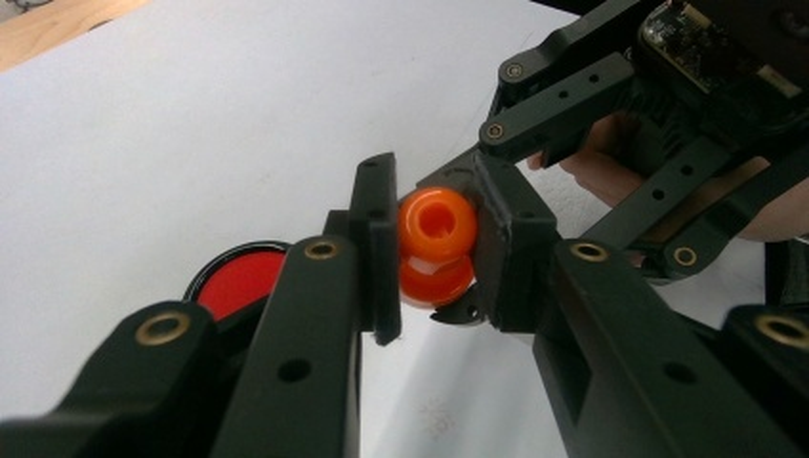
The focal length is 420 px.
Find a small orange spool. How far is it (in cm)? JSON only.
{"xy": [435, 214], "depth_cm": 10.5}
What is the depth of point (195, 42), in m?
0.32
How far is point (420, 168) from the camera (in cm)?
26.5
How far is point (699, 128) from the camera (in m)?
0.12
